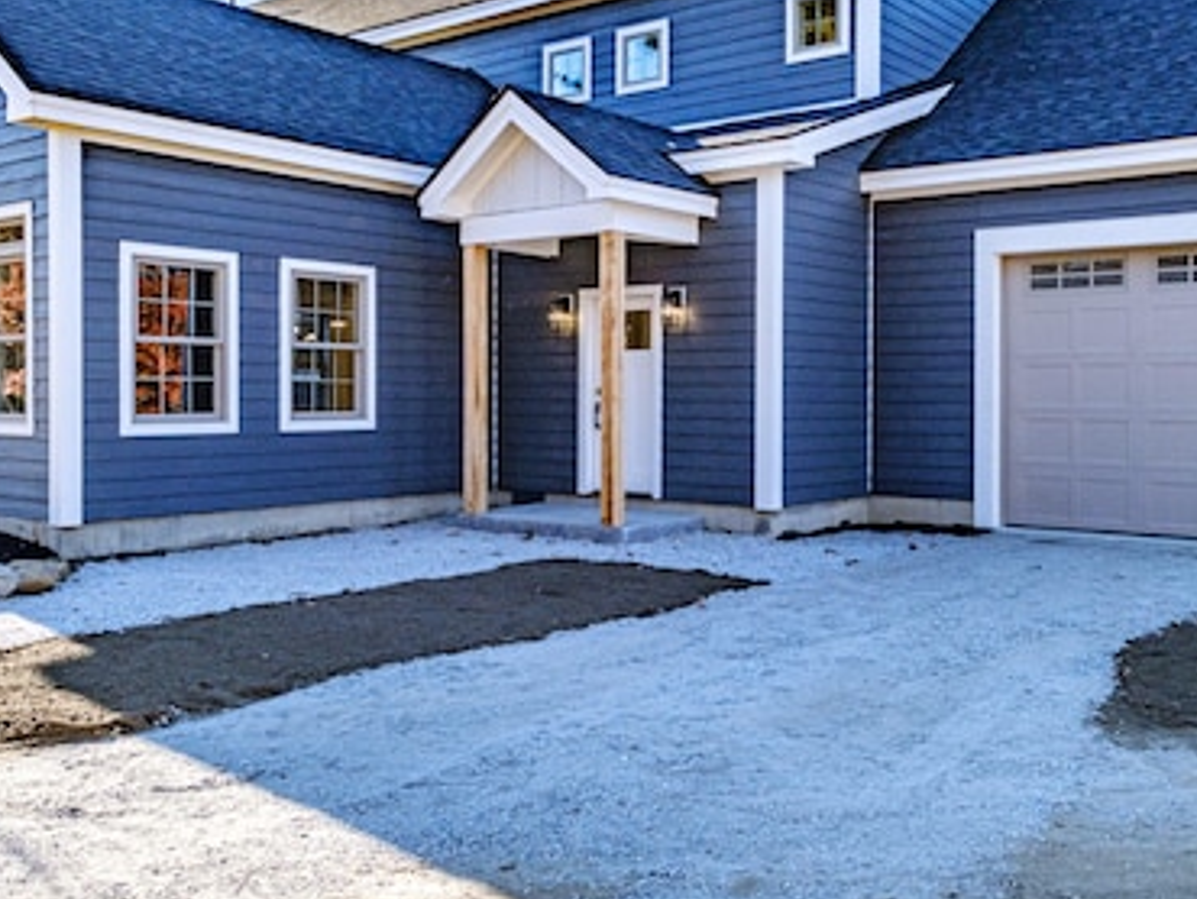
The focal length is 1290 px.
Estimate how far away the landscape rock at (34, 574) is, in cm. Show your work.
Edges: (8, 568), (69, 565)
True span ~ 38.0 cm
Apparent span = sqrt((69 - 8)**2 + (568 - 565)**2) = 61 px
Depth = focal length * true span / apparent span = 1290 * 38.0 / 61 = 803.6 cm
